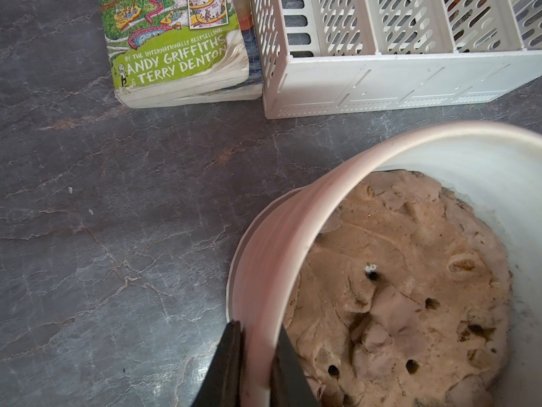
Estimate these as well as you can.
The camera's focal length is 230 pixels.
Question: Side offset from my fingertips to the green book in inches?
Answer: Compared with the fingertips, the green book sits off to the side by 3.0 inches left.

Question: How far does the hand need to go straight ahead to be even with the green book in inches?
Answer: In the pointing direction, the distance still to close between the jaws and the green book is 7.9 inches.

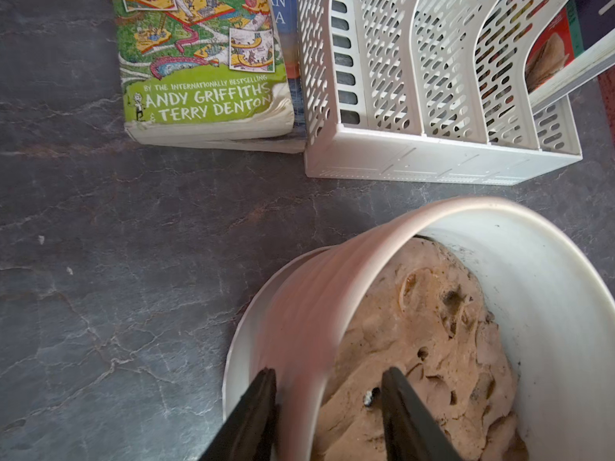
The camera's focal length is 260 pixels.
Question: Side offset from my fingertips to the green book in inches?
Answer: Compared with the fingertips, the green book sits off to the side by 4.0 inches left.

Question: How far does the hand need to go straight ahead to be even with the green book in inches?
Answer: In the pointing direction, the distance still to close between the jaws and the green book is 7.1 inches.

